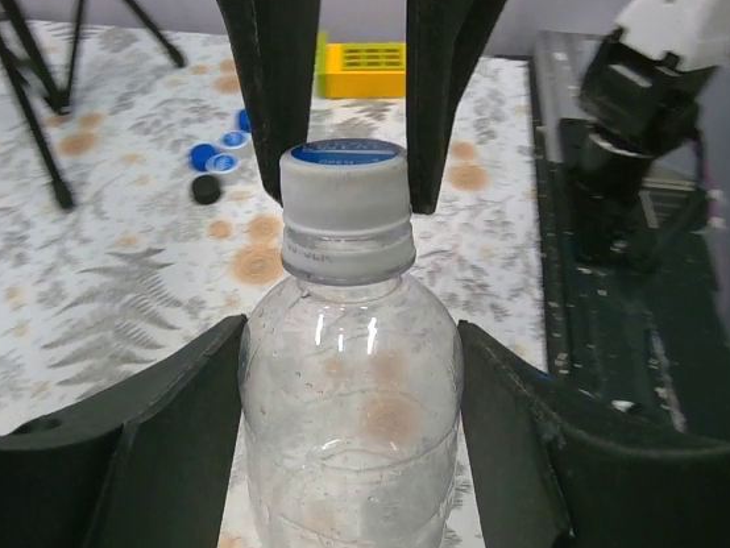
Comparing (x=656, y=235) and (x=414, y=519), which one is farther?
(x=656, y=235)

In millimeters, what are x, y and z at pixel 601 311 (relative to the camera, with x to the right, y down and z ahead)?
(189, 30, 415)

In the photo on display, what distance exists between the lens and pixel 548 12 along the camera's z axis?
0.66 m

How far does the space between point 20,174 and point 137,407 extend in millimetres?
530

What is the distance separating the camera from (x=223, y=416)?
0.402ft

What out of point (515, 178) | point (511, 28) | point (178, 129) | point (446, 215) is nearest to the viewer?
point (446, 215)

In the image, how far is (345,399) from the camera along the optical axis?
0.12 meters

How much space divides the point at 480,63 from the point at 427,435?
0.61 metres

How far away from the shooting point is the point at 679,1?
343 millimetres

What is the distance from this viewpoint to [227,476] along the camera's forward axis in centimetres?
12.7

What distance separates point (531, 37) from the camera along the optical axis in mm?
686

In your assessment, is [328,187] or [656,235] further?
[656,235]

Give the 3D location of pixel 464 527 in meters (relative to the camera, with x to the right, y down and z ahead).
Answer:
(0.060, 0.153, 0.313)

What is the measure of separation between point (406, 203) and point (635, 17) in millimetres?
356

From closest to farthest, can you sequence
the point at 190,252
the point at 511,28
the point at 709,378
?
the point at 709,378
the point at 190,252
the point at 511,28

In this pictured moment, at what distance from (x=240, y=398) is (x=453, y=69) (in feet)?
0.31

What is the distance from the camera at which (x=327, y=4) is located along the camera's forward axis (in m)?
0.67

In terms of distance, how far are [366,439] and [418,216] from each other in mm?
370

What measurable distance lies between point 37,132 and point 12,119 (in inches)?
6.71

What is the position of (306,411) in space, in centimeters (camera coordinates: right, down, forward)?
(-1.3, 3.1, 11.8)

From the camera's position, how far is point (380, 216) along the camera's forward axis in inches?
4.29

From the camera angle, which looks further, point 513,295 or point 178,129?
point 178,129

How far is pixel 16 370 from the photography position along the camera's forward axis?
370 millimetres
